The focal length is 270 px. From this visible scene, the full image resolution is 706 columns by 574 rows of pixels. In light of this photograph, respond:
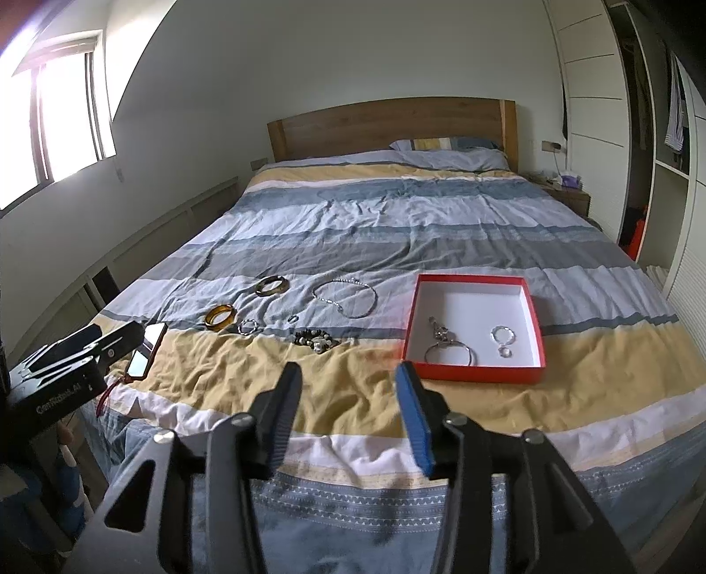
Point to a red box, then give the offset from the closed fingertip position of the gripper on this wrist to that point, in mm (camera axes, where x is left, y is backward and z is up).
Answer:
[475, 328], offset (-204, -278, -14)

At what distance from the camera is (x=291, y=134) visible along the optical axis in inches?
69.51

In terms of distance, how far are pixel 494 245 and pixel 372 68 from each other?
168.8 centimetres

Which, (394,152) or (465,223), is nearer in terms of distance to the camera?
(465,223)

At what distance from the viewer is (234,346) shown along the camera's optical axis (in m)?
0.445

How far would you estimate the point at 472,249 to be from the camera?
0.603 metres

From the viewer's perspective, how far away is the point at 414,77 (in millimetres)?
1374

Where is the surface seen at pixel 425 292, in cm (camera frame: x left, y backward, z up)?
(-14.2, -49.6, 0.8)

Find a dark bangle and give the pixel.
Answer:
[272, 284]

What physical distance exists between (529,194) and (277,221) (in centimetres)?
107.3

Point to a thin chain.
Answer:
[347, 297]

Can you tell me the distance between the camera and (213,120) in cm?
165.9

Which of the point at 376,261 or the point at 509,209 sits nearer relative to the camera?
the point at 376,261

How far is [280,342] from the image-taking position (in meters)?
0.450

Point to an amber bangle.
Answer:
(219, 316)

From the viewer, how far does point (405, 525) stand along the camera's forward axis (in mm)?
197

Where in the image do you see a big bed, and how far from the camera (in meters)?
[397, 212], 0.889 meters

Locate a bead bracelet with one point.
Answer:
(317,341)

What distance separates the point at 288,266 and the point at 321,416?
17.24 inches

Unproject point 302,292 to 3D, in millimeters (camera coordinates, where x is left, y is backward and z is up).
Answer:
(96, -553, 9)

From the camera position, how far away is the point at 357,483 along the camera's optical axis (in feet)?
0.797

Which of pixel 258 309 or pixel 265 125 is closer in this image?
pixel 258 309

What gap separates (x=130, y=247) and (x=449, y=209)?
1.655m
